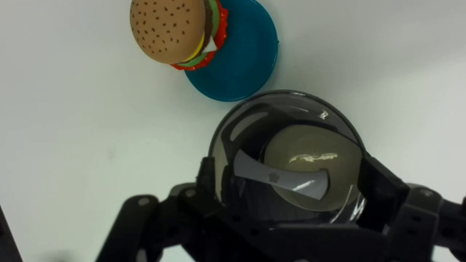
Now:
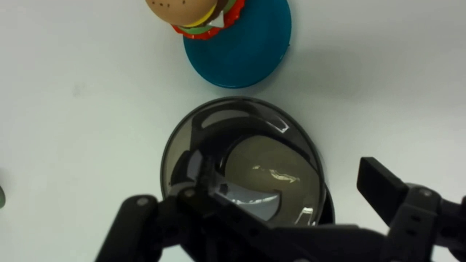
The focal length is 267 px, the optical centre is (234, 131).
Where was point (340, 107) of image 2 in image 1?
[347, 77]
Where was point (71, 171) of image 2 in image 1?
hidden
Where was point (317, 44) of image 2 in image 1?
[303, 31]
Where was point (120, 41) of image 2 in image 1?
[132, 96]
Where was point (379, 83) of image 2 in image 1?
[373, 42]
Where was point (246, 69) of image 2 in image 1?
[249, 77]
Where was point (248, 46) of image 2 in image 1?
[243, 57]
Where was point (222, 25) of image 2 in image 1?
[215, 48]
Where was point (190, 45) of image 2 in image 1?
[193, 76]
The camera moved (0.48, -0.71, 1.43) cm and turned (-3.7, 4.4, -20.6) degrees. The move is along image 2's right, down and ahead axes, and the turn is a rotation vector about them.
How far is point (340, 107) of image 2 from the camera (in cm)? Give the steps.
Match in image 1: (347, 77)
Lens distortion: small
Without the rotation = (347, 77) rotated by (3.7, -4.4, 20.6) degrees = (339, 100)
Shift in y = 100 - 107 = -7 px, too small to triangulate
Depth by eye ≈ 22.2 cm
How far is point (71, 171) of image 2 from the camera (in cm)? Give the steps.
Match in image 1: hidden, so can't triangulate
Depth by eye ≈ 33.0 cm
